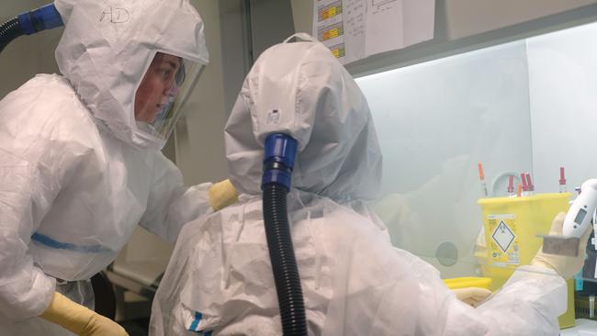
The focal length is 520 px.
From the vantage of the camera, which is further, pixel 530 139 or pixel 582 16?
pixel 530 139

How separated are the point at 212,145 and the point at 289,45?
1.08 metres

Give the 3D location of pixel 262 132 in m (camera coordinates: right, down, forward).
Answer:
(-0.06, -0.06, 0.85)

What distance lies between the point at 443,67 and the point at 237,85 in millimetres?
764

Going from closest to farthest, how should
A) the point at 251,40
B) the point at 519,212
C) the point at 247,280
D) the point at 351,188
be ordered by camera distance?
the point at 247,280
the point at 351,188
the point at 519,212
the point at 251,40

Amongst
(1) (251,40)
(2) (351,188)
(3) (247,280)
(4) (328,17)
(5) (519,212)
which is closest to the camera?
(3) (247,280)

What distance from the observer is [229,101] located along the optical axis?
1.90 m

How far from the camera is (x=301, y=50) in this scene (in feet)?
2.99

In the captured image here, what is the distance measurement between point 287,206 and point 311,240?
96mm

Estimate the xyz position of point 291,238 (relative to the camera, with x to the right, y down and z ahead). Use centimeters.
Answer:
(-1, 11, 81)

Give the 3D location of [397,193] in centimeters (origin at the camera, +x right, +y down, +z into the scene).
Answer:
(31, 8, 163)

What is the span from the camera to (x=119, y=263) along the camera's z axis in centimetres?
259

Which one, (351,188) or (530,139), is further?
(530,139)

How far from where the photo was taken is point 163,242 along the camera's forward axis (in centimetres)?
216

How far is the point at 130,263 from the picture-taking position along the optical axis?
2480 mm

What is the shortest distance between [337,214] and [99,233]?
646 millimetres

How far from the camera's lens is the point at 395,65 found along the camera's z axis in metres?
1.41

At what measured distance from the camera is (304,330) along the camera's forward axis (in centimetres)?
74

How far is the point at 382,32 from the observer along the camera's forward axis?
1344 millimetres

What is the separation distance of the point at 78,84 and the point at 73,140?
0.58 feet

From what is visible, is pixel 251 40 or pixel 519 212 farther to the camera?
pixel 251 40

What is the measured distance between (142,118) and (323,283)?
754 mm

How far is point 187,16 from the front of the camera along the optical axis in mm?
1277
